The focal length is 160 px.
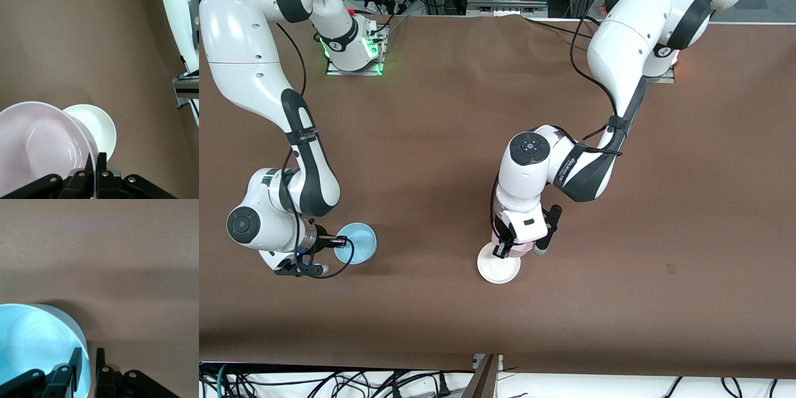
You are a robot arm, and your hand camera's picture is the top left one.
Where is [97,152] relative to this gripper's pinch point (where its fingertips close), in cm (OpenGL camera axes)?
(0.0, 1.2, 0.7)

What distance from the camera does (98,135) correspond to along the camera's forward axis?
301 mm

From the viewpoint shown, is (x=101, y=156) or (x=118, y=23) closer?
(x=101, y=156)

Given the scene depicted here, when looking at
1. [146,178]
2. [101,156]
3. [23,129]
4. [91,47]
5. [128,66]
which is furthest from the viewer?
[146,178]

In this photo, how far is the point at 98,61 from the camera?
1.023 ft

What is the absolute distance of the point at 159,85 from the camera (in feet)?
1.177

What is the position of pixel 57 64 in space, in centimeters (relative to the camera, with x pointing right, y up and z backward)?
(-7.4, 6.1, -28.9)

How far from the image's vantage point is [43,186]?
10.3cm

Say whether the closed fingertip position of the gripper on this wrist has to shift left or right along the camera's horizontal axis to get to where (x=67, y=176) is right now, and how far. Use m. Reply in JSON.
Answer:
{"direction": "left", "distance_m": 0.036}

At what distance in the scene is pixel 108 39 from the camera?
0.316 meters

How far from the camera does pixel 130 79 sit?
1.100 ft

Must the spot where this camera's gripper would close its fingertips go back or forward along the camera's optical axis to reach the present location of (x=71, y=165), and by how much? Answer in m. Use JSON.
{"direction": "forward", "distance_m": 0.026}

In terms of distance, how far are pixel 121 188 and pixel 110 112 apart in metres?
0.223

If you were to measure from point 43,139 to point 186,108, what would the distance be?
1.141 ft

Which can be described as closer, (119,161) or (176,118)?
(119,161)

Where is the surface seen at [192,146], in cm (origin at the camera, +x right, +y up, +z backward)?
(24.2, -12.3, -40.2)

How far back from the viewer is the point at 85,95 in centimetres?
30.8

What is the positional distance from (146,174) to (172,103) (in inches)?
7.02

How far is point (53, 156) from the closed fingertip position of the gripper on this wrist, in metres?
0.059

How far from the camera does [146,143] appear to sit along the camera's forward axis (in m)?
0.358

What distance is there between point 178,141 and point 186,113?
7.5 centimetres

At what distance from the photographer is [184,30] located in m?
0.383

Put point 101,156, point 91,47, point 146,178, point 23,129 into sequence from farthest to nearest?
1. point 146,178
2. point 91,47
3. point 23,129
4. point 101,156

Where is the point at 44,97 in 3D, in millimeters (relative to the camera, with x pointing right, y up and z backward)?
(-96, 3, -286)

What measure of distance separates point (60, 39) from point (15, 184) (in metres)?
0.229

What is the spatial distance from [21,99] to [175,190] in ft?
1.361
